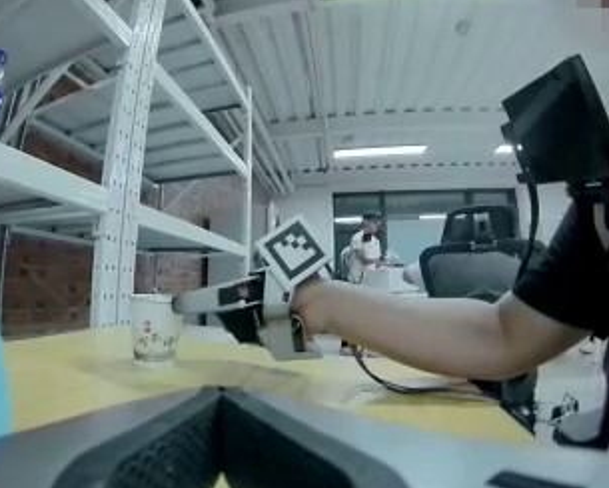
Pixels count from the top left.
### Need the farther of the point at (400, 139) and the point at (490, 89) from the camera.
point at (400, 139)

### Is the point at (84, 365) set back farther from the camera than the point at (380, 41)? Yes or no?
no

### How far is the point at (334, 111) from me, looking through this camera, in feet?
12

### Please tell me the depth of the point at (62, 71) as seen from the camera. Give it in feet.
2

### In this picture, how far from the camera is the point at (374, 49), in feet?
8

